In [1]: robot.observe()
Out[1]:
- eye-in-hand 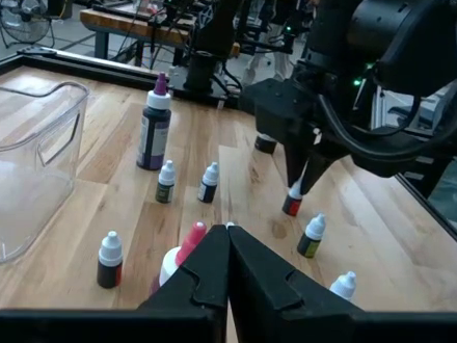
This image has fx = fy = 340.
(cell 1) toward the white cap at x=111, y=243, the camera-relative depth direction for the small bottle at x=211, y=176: closer
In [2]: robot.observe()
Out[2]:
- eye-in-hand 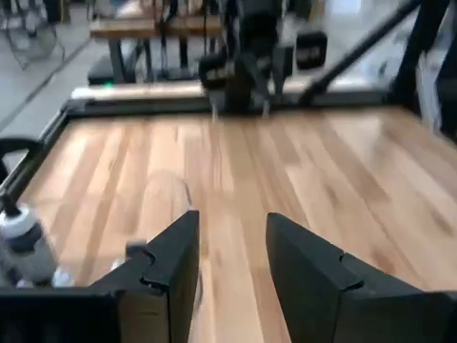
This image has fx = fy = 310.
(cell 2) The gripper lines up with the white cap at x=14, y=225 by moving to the left.
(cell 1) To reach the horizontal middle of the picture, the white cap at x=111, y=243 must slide right.
